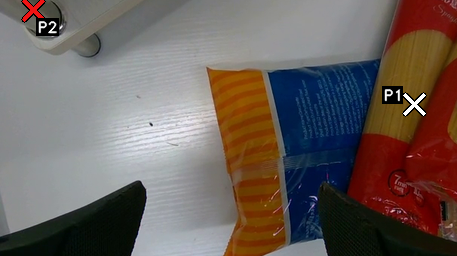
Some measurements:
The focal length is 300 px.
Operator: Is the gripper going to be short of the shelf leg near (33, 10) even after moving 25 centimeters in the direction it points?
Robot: No.
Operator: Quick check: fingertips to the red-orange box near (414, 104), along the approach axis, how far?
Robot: Around 10.0 centimeters.
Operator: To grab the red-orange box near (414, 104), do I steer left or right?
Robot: Right.
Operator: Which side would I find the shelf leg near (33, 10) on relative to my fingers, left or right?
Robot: Left.
